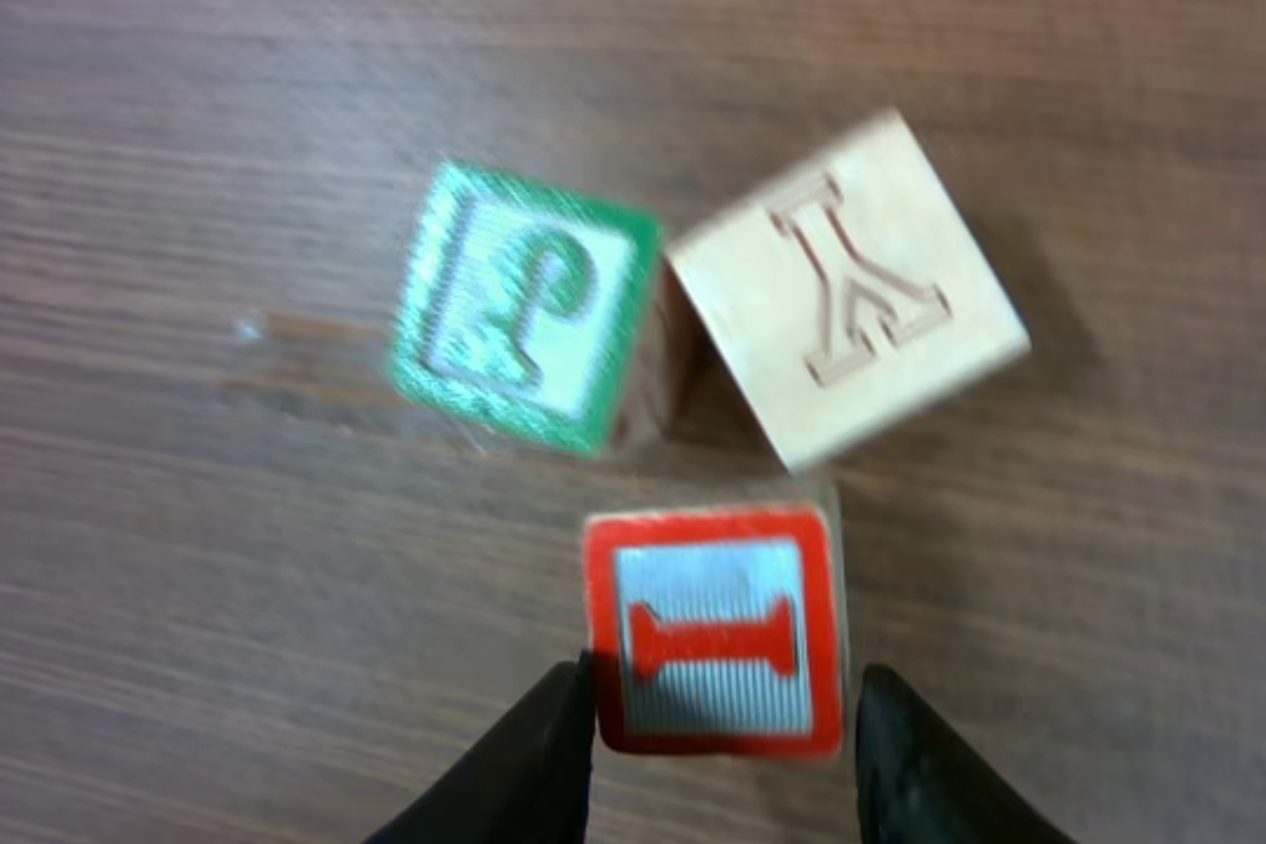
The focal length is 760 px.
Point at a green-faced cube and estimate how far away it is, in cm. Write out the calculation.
Position in the image: (535, 256)
Edges: (489, 425), (557, 188)
Apparent size = √((557 - 489)² + (425 - 188)²) = 247 px
Real size ≈ 3.0 cm
Distance from the camera = focal length · real size / apparent size = 760 · 3.0 / 247 = 9.2 cm
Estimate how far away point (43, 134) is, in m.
0.138
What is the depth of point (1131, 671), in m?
0.108
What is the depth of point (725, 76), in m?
0.115
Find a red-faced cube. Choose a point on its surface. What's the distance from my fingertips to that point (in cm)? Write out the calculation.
Where the fingertips would meet: pixel (722, 699), depth ≈ 9.5 cm
Red-faced cube: pixel (713, 582), depth ≈ 9.0 cm
Ahead = object depth - fingertip depth = 9.0 - 9.5 = -0.5 cm
Right of the fingertips ≈ -0.1 cm
Down from the fingertips ≈ -1.6 cm
Distance = √(ahead² + right² + down²) = √((-0.5)² + (-0.1)² + (-1.6)²) = 1.7 cm
